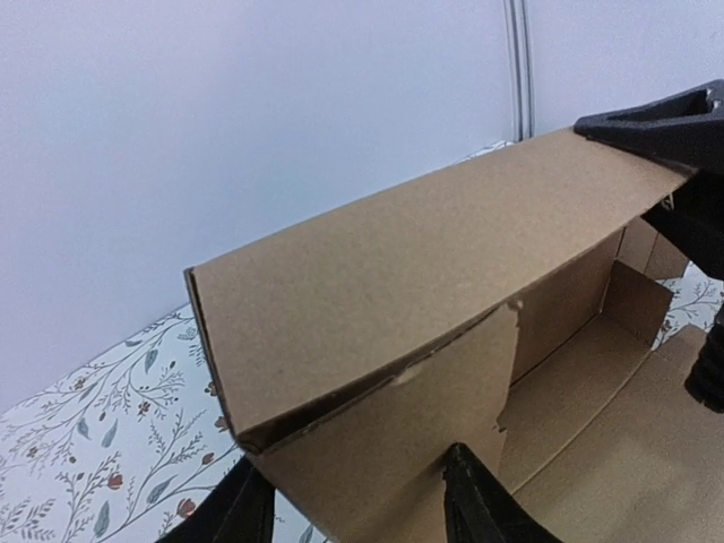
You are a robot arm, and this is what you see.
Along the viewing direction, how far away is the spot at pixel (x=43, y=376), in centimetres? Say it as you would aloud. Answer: thirty-two centimetres
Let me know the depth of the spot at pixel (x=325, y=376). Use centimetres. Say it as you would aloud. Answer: six centimetres
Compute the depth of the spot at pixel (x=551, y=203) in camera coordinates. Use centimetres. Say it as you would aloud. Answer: ten centimetres
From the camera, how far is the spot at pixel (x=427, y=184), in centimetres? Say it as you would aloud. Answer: twelve centimetres
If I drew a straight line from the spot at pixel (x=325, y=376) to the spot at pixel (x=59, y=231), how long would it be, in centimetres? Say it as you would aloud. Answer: thirty-six centimetres
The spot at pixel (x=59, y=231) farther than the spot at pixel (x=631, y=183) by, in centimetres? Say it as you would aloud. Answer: nineteen centimetres
